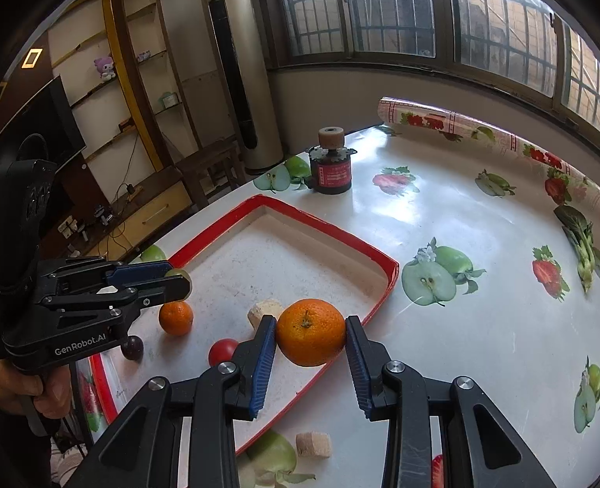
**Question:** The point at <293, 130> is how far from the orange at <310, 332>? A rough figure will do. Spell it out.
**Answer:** Two hundred nine centimetres

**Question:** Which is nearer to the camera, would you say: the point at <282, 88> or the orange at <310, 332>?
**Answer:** The orange at <310, 332>

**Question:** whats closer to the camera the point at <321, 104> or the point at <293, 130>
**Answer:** The point at <321, 104>

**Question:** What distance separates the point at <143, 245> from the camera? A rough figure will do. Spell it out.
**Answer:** One hundred fifty-three centimetres

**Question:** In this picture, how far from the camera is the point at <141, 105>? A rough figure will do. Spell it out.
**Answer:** One hundred twenty-seven centimetres

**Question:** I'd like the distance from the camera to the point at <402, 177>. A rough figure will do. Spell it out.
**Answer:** Thirty-four centimetres

